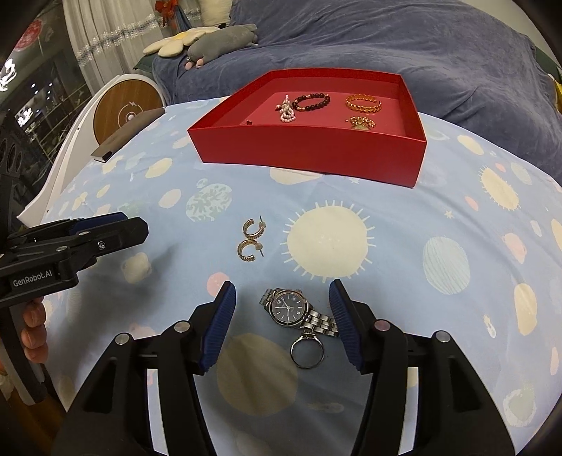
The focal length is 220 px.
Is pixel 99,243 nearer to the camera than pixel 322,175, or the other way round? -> pixel 99,243
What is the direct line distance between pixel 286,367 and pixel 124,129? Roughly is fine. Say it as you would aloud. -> sixty-three centimetres
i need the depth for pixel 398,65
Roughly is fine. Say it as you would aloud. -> forty-nine centimetres
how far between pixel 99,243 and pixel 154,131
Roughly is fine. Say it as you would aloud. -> forty centimetres
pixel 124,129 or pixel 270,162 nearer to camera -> pixel 270,162
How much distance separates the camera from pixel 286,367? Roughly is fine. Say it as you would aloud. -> eleven centimetres
